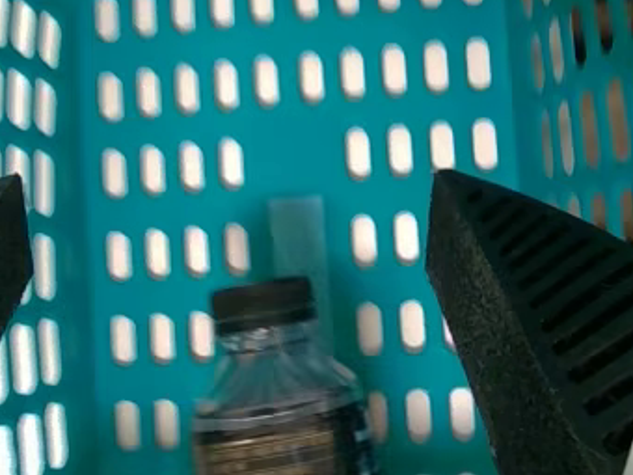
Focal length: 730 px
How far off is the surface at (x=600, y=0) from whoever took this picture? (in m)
0.235
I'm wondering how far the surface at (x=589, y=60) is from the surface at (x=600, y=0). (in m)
0.021
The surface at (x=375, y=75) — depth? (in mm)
315
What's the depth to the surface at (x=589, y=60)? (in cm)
24.7
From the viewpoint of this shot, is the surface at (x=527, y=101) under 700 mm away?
Yep.
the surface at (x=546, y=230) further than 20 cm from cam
Nope.
